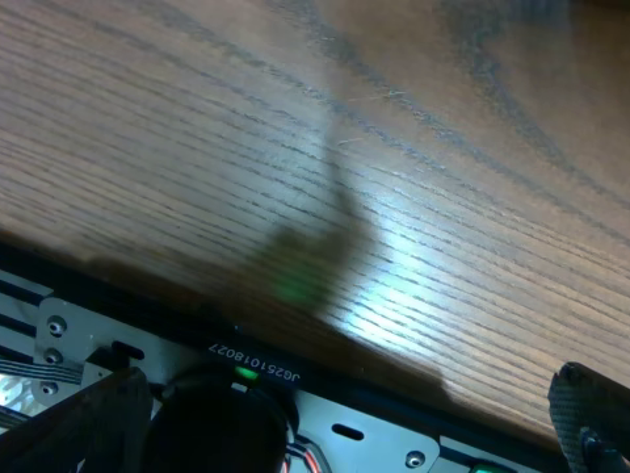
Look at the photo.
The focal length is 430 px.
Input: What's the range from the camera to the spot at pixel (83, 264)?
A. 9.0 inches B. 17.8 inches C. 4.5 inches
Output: A. 9.0 inches
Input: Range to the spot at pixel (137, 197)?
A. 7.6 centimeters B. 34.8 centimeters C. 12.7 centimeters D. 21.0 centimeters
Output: D. 21.0 centimeters
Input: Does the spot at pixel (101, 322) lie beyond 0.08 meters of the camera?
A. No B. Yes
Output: B. Yes
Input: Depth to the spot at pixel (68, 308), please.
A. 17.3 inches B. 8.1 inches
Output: B. 8.1 inches
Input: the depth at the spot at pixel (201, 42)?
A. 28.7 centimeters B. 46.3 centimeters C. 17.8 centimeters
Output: C. 17.8 centimeters
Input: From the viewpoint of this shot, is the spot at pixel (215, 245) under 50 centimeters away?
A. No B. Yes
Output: B. Yes
